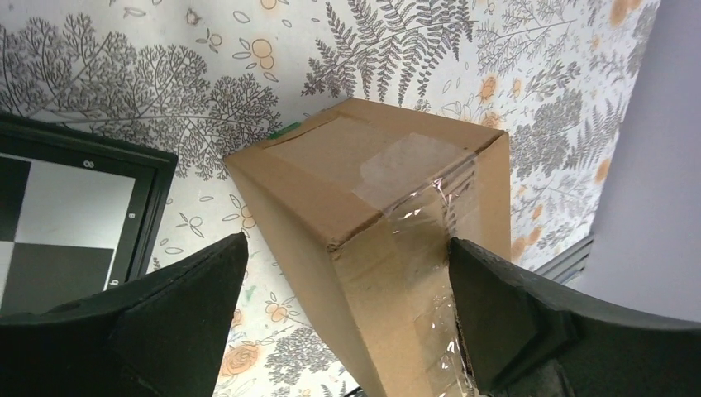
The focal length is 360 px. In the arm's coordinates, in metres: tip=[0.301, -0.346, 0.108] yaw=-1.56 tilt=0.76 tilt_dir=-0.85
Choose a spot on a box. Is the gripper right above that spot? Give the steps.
Box: pixel (380, 181)
Where the gripper would land: (346, 246)
Error right in the image ≈ 0.011 m
Error up in the image ≈ 0.029 m
Image right, in the arm's axes = (cos(yaw), sin(yaw)) = (cos(-1.56), sin(-1.56)) = (0.011, -1.000)
Image up, in the arm's axes = (-sin(yaw), cos(yaw)) = (1.000, 0.011)
Move = error right · image right + error up · image up = 0.011 · (0.011, -1.000) + 0.029 · (1.000, 0.011) = (0.029, -0.011) m
Goal = tip + move = (0.301, -0.346) + (0.029, -0.011) = (0.330, -0.357) m
Distance to move = √(0.029² + (-0.011)²) = 0.031 m
Lined up (within 0.02 m)? 0.031 ≥ 0.02, so no
